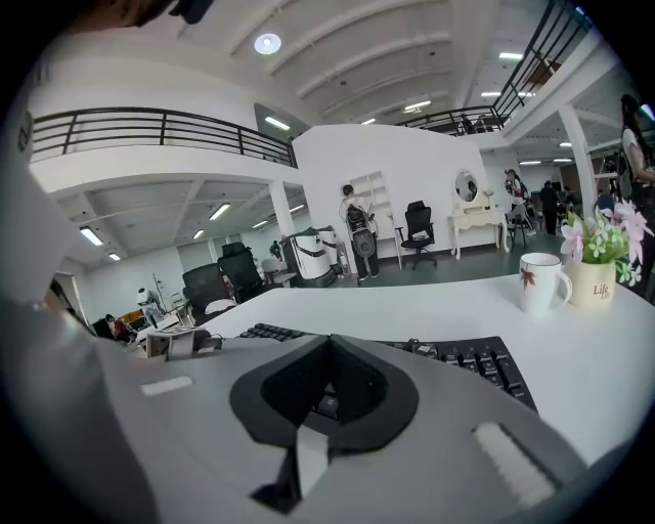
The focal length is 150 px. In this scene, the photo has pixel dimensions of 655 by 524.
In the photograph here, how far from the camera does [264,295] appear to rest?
0.699 meters

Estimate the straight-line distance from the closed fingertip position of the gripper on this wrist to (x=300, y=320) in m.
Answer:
0.341

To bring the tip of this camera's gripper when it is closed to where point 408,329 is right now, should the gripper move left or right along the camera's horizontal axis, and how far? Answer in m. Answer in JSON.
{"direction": "right", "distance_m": 0.166}

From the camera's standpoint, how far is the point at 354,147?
9.393 feet

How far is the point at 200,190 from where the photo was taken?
2467 millimetres

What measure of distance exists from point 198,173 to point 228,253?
134.2 centimetres

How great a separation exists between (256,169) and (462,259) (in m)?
4.147

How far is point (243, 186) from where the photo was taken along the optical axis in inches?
122.60

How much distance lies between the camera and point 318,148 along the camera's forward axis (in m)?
3.213

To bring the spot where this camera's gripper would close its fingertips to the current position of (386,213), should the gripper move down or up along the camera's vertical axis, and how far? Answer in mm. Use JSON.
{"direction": "up", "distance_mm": 1004}

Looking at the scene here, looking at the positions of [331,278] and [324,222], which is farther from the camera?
[324,222]

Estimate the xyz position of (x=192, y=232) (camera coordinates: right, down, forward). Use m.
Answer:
(-4.696, -0.932, 4.190)

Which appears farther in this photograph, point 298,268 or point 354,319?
point 298,268

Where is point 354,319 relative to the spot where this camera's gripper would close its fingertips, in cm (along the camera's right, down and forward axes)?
(6.7, 9.5, 25.7)

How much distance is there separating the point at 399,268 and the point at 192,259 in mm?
7122

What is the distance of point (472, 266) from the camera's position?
1.857m

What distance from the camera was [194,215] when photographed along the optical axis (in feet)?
11.028

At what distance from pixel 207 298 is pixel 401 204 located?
11.616 ft

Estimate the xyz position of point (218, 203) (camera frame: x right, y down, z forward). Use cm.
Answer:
(-288.7, -147.2, 333.1)

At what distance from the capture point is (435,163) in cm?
230.4

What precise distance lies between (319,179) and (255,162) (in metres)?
1.501

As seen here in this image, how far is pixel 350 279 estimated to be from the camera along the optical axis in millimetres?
2860

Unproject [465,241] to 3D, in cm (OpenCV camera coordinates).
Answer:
(259.3, -36.7, 239.2)

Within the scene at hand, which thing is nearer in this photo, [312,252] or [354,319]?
[354,319]

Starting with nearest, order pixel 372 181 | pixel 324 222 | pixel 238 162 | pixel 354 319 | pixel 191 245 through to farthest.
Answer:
pixel 354 319, pixel 238 162, pixel 372 181, pixel 324 222, pixel 191 245

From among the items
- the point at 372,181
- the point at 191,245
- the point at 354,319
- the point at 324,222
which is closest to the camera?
the point at 354,319

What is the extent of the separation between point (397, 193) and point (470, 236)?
1657mm
